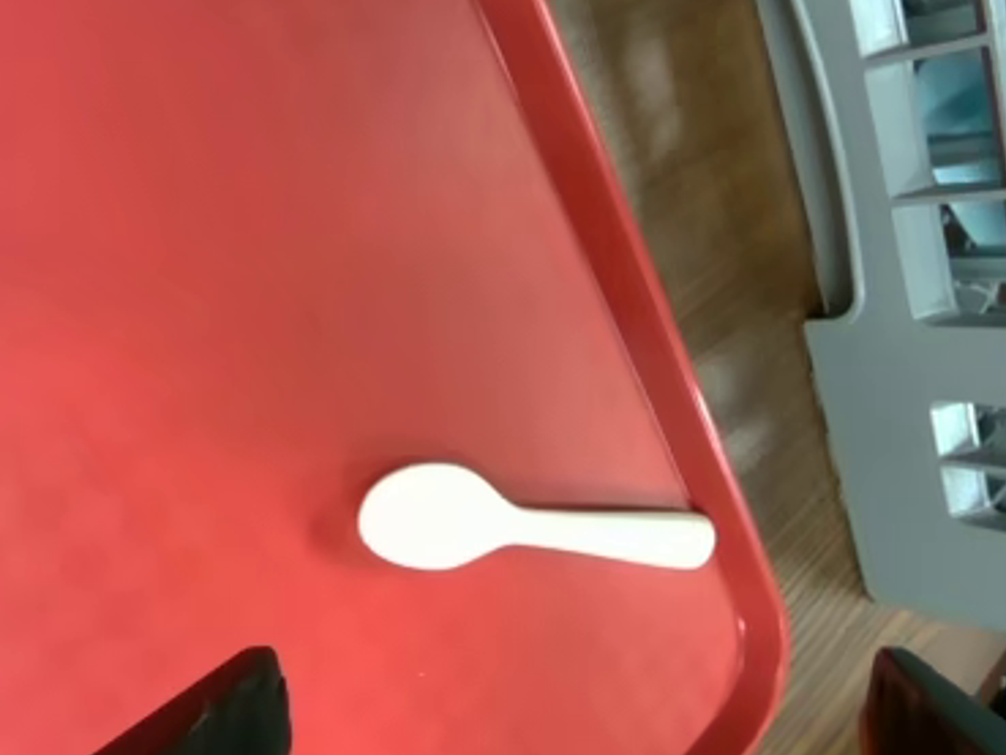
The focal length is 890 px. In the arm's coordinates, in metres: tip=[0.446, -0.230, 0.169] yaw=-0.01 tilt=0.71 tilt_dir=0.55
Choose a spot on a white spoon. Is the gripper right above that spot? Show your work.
White spoon: at (434, 513)
Spot straight below the gripper: (192, 449)
Gap right in the image ≈ 0.068 m
Gap up in the image ≈ -0.025 m
Image right, in the arm's axes = (cos(yaw), sin(yaw)) = (cos(-0.01), sin(-0.01)) = (1.000, -0.010)
Image up, in the arm's axes = (-sin(yaw), cos(yaw)) = (0.010, 1.000)
Move = gap right × image right + gap up × image up = 0.068 × (1.000, -0.010) + (-0.025) × (0.010, 1.000) = (0.068, -0.026) m
New position = tip + move = (0.446, -0.230) + (0.068, -0.026) = (0.514, -0.256) m
Length of the move = √(0.068² + (-0.026)²) = 0.073 m
Lined up (within 0.02 m)? 0.073 ≥ 0.02, so no
